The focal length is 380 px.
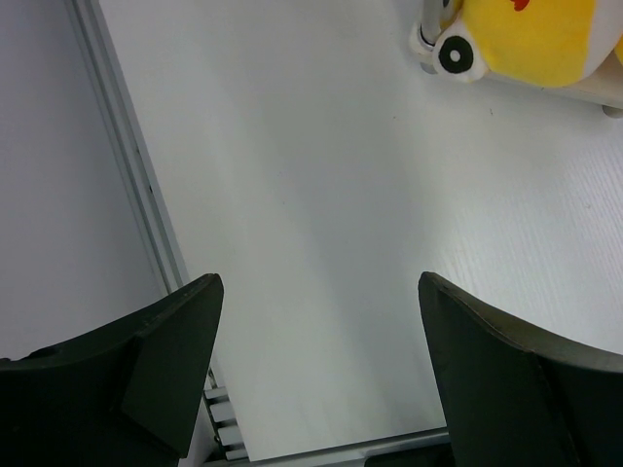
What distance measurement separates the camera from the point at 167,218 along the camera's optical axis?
43.8cm

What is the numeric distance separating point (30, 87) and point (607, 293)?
1.978 feet

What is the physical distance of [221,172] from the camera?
1.353ft

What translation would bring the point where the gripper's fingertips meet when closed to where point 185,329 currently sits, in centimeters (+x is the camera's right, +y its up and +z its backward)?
(-3.9, -0.8, 3.9)

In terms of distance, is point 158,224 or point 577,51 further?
point 158,224

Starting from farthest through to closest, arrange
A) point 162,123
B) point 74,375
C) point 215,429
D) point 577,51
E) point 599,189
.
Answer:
point 215,429, point 162,123, point 599,189, point 577,51, point 74,375

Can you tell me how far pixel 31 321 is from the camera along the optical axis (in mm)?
334

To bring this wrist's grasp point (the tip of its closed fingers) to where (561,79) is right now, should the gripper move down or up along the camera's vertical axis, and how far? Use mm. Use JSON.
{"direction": "up", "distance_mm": 118}

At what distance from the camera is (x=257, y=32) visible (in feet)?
1.282

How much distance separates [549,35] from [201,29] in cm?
33.9

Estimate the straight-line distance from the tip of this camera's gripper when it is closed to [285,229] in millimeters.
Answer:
251

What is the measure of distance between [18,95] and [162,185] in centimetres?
16.4

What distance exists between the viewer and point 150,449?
88mm

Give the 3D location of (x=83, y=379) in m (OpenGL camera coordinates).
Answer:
(-0.040, -0.025, -0.064)

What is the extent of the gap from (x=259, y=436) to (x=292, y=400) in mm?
61

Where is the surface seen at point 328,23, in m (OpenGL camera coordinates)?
(0.012, 0.207, -0.371)

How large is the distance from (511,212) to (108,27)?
483mm

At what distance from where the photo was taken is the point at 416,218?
0.363 m

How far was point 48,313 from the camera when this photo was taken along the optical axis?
1.148ft

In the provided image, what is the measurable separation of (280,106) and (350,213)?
0.433ft

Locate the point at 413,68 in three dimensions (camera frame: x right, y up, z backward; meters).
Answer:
(0.091, 0.155, -0.354)

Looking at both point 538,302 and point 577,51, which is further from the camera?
point 538,302

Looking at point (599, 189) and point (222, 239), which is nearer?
point (599, 189)

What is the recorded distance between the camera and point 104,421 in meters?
0.070

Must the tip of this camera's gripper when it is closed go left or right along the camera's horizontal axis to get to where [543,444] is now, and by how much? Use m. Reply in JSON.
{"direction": "right", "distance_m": 0.040}

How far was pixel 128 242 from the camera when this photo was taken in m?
0.463

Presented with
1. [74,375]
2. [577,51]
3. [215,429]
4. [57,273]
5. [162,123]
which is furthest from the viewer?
[215,429]
